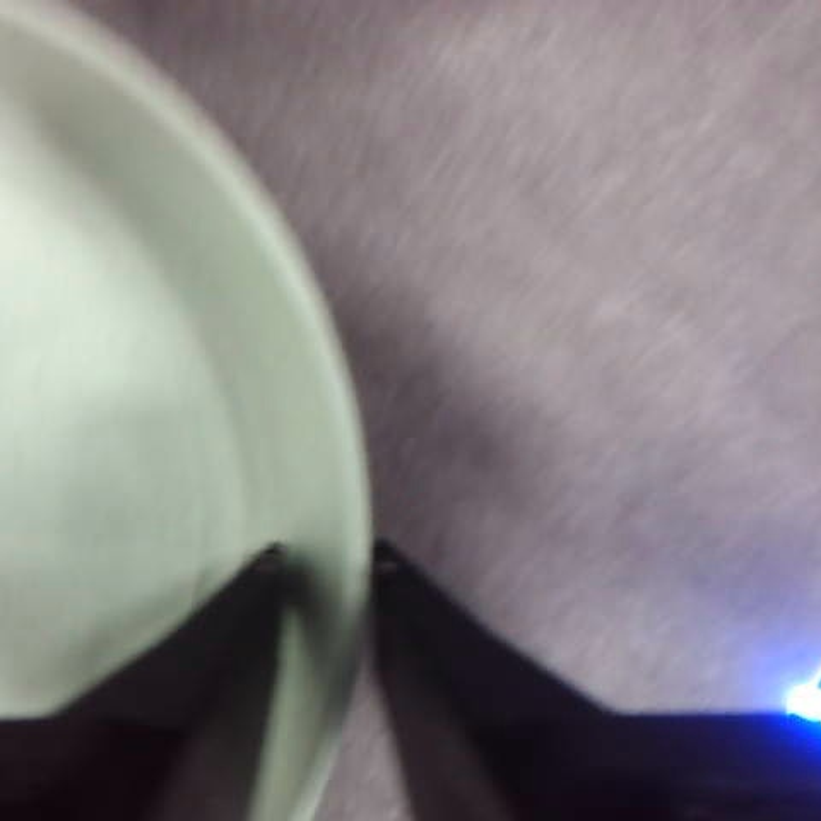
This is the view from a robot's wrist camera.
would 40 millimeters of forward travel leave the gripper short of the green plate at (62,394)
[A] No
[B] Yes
A
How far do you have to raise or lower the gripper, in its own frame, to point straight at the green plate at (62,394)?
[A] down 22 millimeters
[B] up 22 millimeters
B
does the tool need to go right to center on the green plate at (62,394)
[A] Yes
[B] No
B
